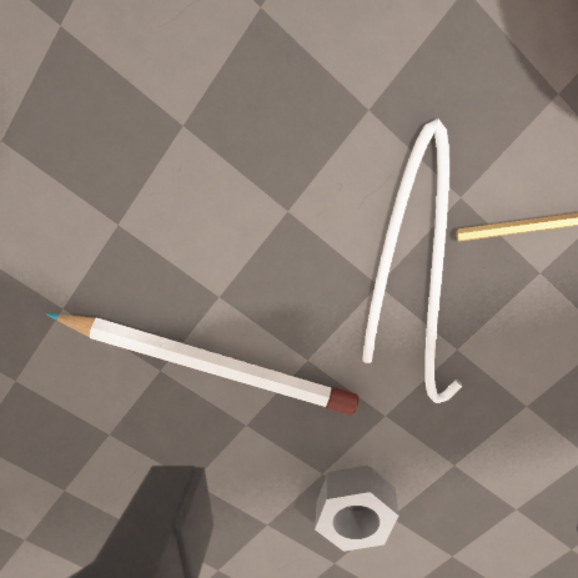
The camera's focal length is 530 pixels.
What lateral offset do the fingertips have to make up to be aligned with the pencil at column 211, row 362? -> left: 7.4 cm
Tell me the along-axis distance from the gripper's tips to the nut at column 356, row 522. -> 12.1 cm
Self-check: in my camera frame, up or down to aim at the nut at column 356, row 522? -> down
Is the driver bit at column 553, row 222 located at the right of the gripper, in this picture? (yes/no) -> yes
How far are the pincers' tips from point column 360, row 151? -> 14.1 cm
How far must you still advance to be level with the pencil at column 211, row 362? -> 11.8 cm
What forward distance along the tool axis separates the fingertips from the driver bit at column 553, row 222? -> 12.6 cm
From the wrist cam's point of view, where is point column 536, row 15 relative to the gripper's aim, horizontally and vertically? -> right: 5.3 cm, up: 10.0 cm
